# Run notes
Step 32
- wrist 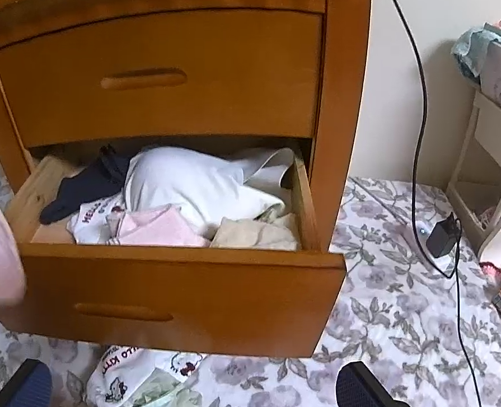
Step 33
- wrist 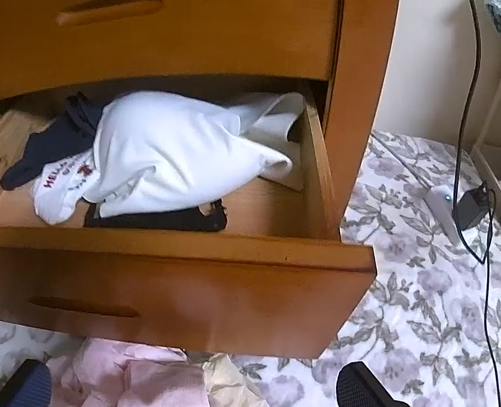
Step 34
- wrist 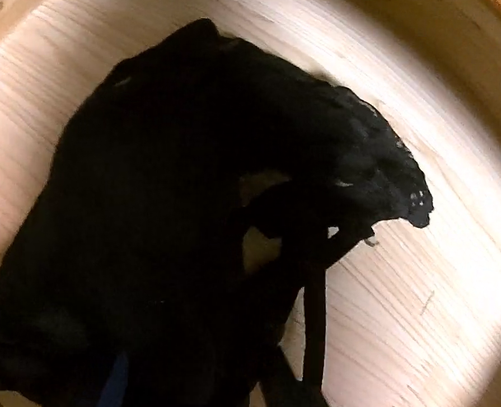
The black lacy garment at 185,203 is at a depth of one hundred twelve millimetres.
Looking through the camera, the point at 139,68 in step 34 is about one hundred twenty-five millimetres away.
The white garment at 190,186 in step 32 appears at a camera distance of three hundred seventy-seven millimetres.
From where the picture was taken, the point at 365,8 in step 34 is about one hundred fifty-two millimetres away.
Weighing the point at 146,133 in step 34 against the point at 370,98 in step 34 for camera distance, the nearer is the point at 146,133 in step 34.
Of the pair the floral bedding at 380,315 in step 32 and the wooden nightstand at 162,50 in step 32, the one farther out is the floral bedding.
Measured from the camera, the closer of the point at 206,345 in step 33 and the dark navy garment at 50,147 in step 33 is the point at 206,345 in step 33.
